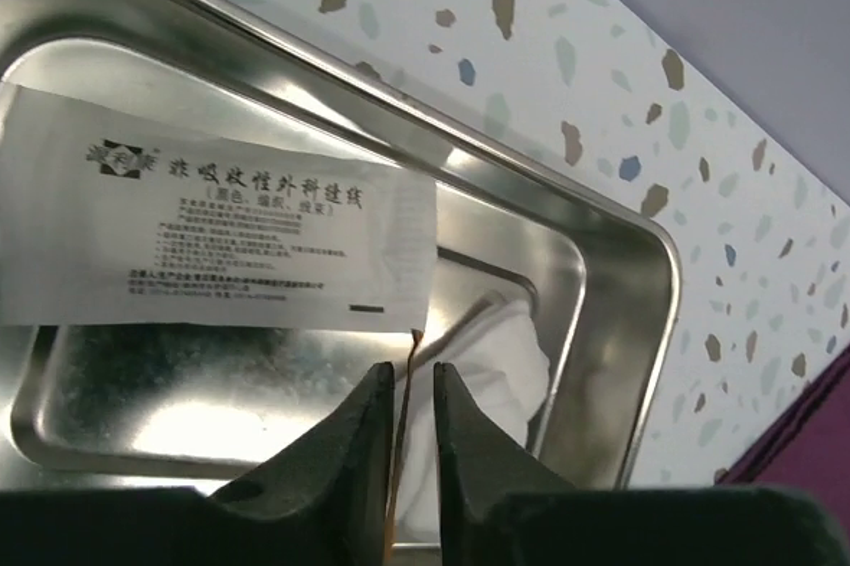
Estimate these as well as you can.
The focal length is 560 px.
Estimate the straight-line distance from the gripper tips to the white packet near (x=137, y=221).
About 87 mm
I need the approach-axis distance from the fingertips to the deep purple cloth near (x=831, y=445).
About 105 mm
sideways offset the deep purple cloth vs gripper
306 mm to the right
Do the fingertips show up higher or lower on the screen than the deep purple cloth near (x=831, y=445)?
Higher
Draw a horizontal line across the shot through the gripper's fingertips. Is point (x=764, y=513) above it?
No
